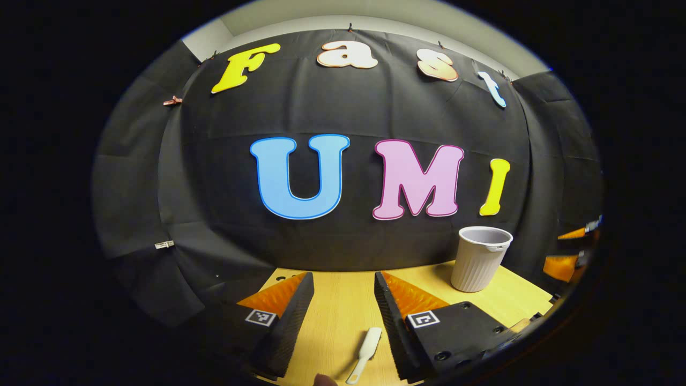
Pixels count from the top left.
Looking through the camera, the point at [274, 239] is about 551 mm away.
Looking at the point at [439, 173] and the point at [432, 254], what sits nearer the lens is the point at [439, 173].
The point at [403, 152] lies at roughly 464 mm from the camera.
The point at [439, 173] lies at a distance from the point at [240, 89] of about 754 mm.
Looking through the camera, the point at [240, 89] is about 410 mm away.
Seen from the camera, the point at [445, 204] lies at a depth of 502 mm.
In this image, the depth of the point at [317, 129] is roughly 447 mm.
